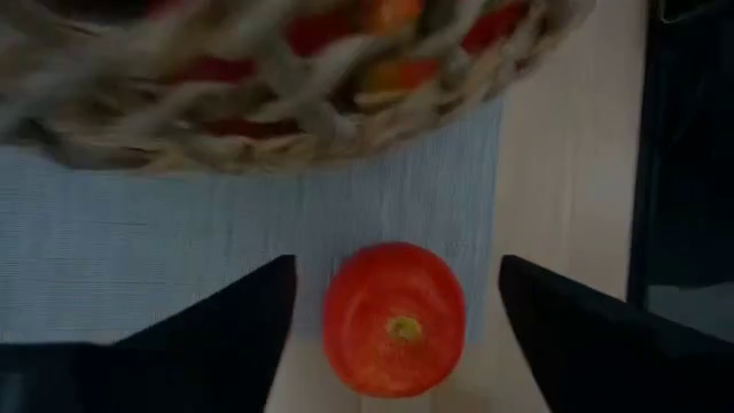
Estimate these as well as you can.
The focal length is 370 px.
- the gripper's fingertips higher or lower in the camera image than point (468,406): higher
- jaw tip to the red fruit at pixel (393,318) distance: 6.6 cm
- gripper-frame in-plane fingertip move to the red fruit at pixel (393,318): right by 0.1 cm and down by 4.8 cm
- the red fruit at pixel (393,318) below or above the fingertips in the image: below
